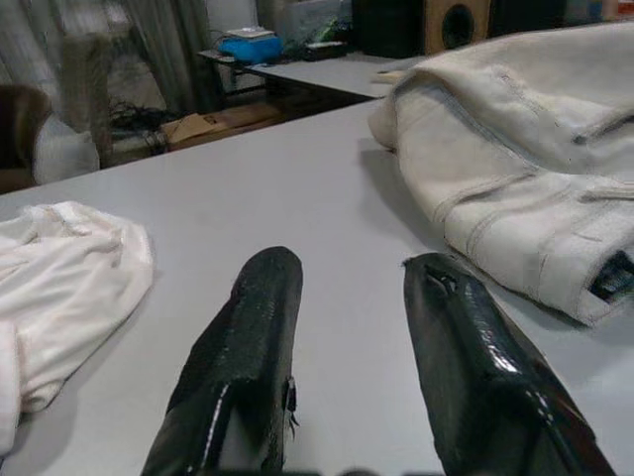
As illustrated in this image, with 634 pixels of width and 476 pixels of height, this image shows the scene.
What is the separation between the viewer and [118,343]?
293mm

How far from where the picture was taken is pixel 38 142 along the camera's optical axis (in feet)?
4.023

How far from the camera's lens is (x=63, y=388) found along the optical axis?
262 millimetres

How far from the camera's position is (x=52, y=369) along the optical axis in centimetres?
25.6

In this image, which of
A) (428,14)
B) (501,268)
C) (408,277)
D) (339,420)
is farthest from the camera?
(428,14)

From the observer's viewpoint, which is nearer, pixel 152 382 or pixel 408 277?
pixel 408 277

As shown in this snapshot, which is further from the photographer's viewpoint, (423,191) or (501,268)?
(423,191)

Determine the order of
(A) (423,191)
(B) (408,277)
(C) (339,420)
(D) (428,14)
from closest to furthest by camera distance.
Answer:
(B) (408,277)
(C) (339,420)
(A) (423,191)
(D) (428,14)

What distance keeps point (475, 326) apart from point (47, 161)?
4.493 ft

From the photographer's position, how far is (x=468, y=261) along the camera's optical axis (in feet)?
1.049

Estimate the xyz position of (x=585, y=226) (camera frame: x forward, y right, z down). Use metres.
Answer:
(0.257, 0.175, -0.010)

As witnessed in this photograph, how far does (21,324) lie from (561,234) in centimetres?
35.5

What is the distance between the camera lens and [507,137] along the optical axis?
35.8cm

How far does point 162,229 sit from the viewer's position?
0.432 m

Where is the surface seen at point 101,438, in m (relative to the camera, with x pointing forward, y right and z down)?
(0.228, -0.124, 0.113)

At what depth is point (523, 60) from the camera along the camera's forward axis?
371 millimetres

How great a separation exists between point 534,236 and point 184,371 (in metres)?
0.259

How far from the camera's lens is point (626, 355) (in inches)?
9.17

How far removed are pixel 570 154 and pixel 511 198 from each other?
0.069 metres

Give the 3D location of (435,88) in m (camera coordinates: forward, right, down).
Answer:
(0.388, 0.115, -0.150)

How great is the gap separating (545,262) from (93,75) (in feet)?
4.038

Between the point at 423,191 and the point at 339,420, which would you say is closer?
the point at 339,420

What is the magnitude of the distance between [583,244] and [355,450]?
180mm
